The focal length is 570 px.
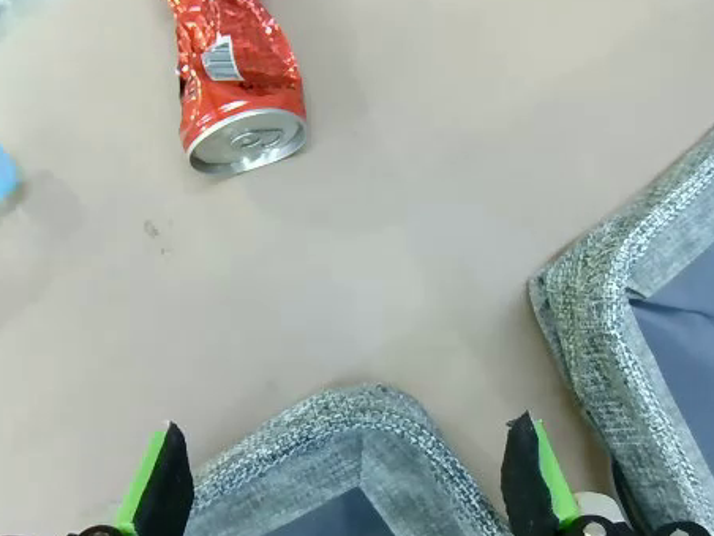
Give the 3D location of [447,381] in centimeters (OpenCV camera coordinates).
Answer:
(3.9, 4.7, 23.6)

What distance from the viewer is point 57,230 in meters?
0.261

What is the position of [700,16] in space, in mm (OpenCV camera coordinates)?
(188, -136, 250)

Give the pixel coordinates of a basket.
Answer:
(338, 430)

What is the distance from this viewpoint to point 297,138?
0.816 feet

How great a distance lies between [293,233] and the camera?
250mm

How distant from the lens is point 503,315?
9.35 inches

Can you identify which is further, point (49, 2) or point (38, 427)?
point (49, 2)

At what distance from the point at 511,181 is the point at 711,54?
14.1 centimetres

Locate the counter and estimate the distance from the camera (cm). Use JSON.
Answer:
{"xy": [465, 138], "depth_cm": 25.0}

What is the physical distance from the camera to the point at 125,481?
239mm

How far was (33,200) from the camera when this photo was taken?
0.870ft

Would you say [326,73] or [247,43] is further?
[326,73]

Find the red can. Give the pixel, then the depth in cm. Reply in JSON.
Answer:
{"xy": [229, 43], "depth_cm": 22.5}

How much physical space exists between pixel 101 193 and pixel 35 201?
42 mm

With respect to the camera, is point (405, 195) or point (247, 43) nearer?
point (247, 43)

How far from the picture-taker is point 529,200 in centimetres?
24.4

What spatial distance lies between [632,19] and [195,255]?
0.248 meters

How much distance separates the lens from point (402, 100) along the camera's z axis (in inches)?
10.05

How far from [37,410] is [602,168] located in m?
0.295
